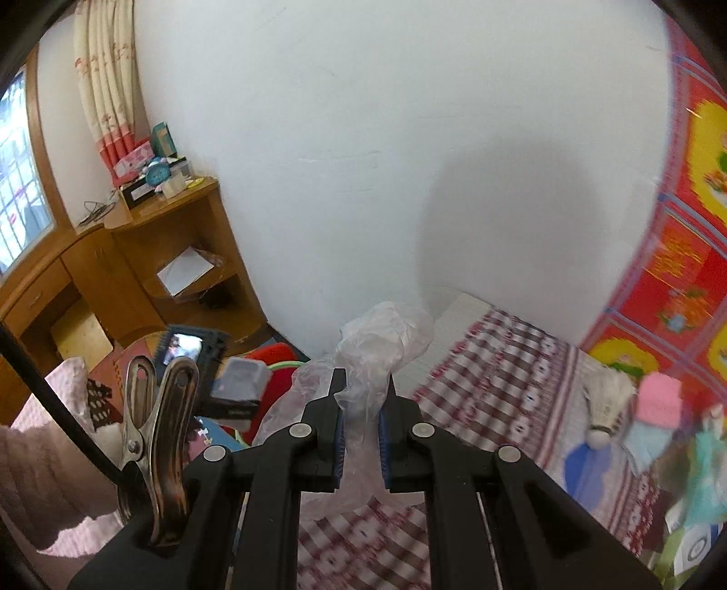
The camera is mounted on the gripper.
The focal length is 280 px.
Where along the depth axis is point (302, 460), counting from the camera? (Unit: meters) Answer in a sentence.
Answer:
I'd say 0.070m.
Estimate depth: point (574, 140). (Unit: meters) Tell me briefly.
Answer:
Somewhere near 0.171m.
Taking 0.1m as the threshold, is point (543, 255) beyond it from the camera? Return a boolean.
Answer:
True
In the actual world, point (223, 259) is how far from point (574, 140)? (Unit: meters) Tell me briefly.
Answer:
Straight line: 1.137m.
